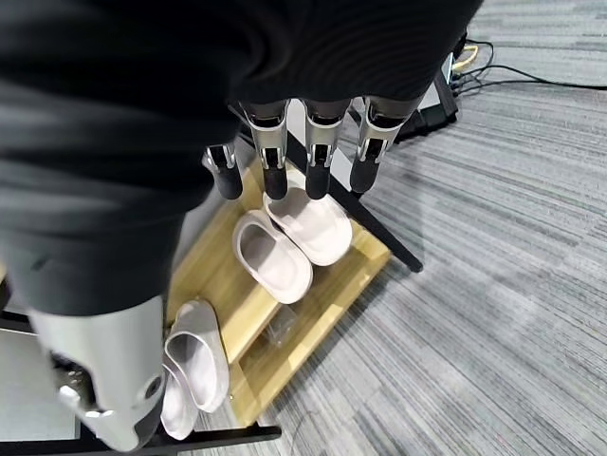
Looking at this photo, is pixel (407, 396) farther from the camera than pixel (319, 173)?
yes

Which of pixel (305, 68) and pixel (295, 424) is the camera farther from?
pixel (295, 424)

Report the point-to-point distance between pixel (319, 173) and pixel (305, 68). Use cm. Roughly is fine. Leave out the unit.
11

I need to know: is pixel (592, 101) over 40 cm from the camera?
yes

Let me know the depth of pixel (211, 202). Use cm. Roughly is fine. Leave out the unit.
68

